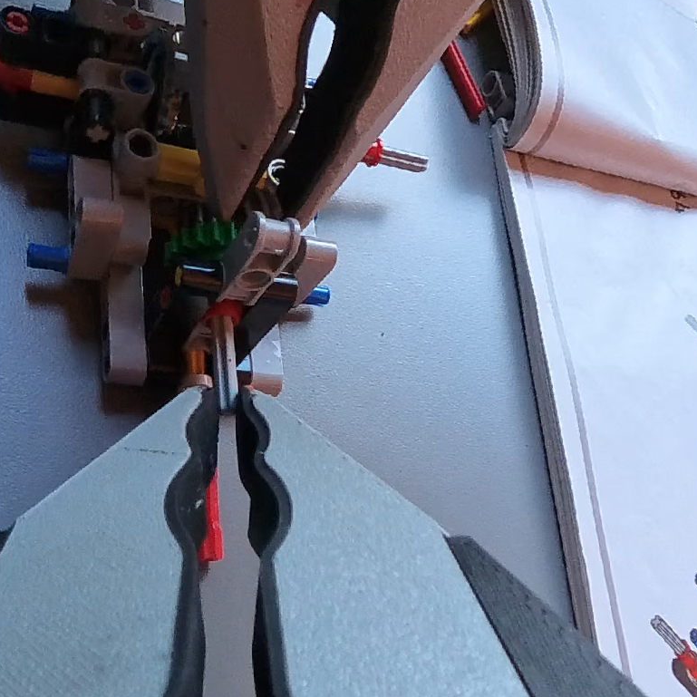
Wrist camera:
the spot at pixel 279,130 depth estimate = 13.8 cm
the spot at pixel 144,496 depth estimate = 9.7 cm
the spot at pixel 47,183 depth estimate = 17.0 cm
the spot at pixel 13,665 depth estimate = 6.7 cm
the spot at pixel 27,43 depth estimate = 15.8 cm
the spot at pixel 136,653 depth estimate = 7.1 cm
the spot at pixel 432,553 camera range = 9.3 cm
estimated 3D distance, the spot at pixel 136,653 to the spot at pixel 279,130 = 9.7 cm
